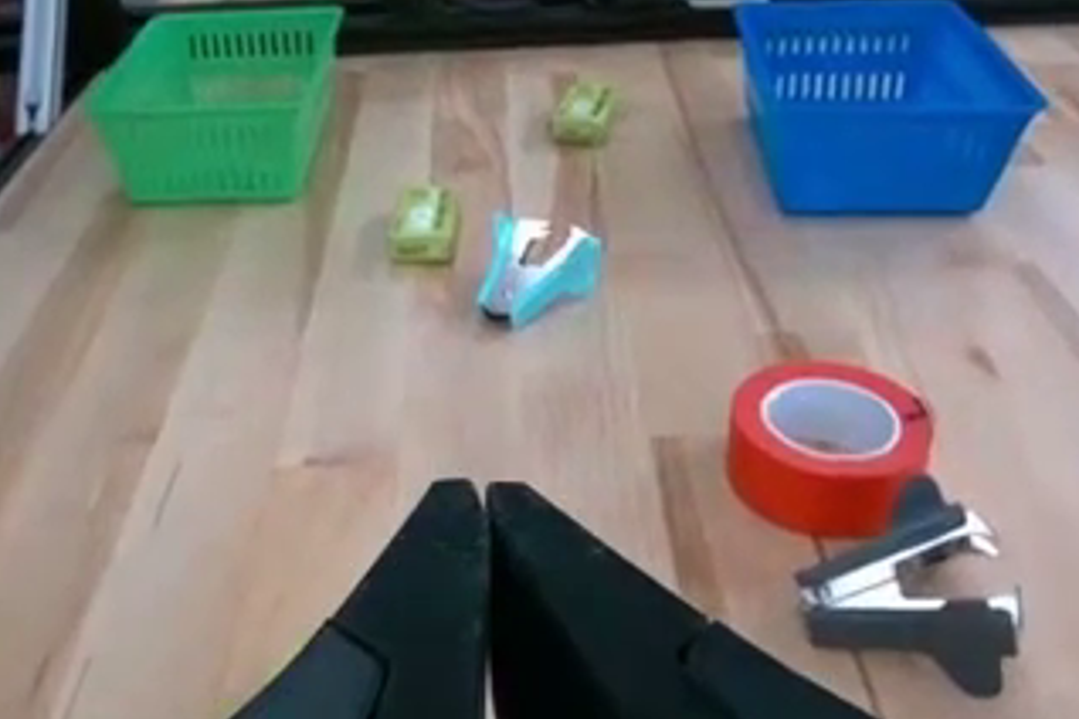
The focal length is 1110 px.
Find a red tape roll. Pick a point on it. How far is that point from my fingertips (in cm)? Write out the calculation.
Where the fingertips would meet: pixel (504, 547), depth: about 10.9 cm
Red tape roll: pixel (829, 429), depth: about 35.4 cm
Ahead = object depth - fingertip depth = 35.4 - 10.9 = 24.5 cm
Right of the fingertips: about 12.8 cm
Down from the fingertips: about 0.4 cm
Total distance = sqrt(ahead^2 + right^2 + down^2) = sqrt(24.5^2 + 12.8^2 + 0.4^2) = 27.6 cm
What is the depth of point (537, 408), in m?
0.41
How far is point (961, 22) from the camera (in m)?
0.55
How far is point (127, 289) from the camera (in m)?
0.50
